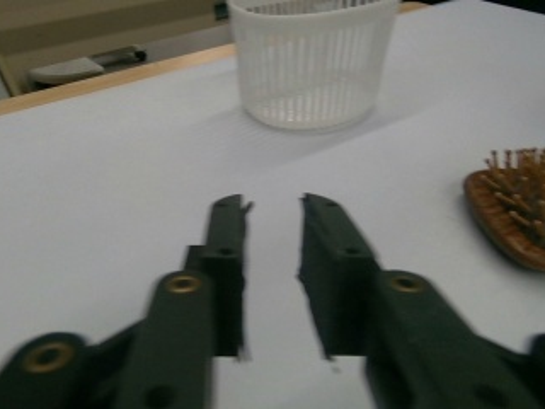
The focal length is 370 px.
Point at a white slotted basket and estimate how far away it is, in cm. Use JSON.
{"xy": [310, 43], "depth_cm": 25.9}
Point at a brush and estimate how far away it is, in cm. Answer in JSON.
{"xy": [532, 191], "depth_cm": 21.2}
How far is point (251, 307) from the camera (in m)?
0.19
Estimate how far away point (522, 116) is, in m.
0.31
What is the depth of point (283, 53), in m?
0.27
